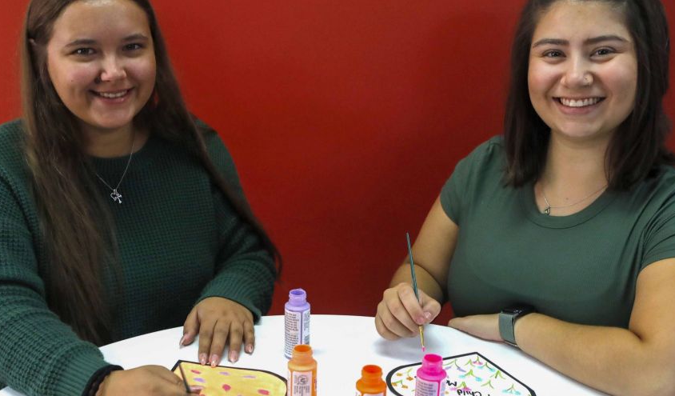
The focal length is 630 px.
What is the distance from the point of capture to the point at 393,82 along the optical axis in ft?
6.11

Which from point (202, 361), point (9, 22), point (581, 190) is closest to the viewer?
point (202, 361)

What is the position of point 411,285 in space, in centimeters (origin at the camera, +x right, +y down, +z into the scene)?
(16, 19, 139)

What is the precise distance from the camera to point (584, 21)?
1.28 metres

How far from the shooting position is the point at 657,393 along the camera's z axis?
3.37 feet

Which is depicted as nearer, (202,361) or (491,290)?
(202,361)

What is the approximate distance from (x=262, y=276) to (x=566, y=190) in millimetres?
738

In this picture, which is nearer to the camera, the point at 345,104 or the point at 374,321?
the point at 374,321

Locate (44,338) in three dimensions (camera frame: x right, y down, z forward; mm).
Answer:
(-503, 242, 1064)

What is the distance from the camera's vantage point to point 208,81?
1.84m

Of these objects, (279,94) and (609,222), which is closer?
(609,222)

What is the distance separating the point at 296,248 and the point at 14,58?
3.15ft

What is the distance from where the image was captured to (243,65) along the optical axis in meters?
1.83

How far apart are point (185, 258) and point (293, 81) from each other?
0.65 metres

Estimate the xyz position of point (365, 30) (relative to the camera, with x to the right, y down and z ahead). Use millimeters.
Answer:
(80, -476, 1813)

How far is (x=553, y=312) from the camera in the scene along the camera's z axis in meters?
1.33

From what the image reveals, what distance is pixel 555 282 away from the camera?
132 cm

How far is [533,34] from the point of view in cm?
140

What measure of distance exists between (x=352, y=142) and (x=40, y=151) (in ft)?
2.94

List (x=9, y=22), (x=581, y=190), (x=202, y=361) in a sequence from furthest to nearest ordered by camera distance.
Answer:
(x=9, y=22)
(x=581, y=190)
(x=202, y=361)

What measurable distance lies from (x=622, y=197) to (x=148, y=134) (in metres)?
1.09

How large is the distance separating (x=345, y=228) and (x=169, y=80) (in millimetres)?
742

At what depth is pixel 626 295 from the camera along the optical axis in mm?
1269
